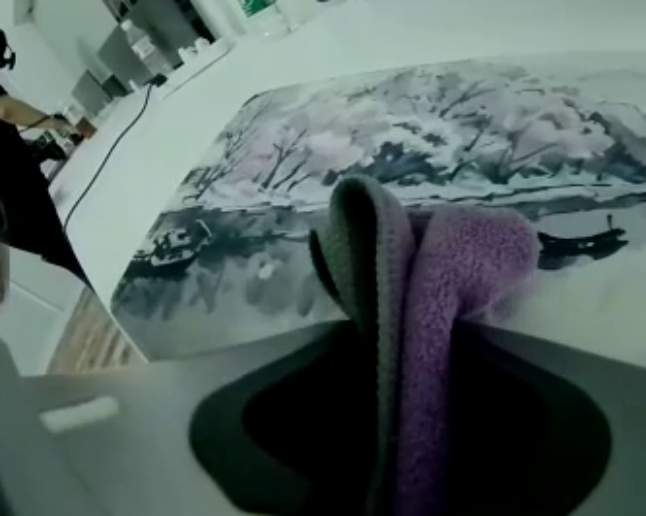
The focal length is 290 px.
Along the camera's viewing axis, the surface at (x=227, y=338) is 18.6 centimetres out.
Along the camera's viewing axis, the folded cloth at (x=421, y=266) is 9.4 centimetres out.
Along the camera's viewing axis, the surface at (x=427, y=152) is 16.5 centimetres out.
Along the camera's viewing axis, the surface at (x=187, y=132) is 41.4 centimetres out.
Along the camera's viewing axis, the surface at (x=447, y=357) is 8.4 centimetres out.
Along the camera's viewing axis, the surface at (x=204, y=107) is 43.7 centimetres out.
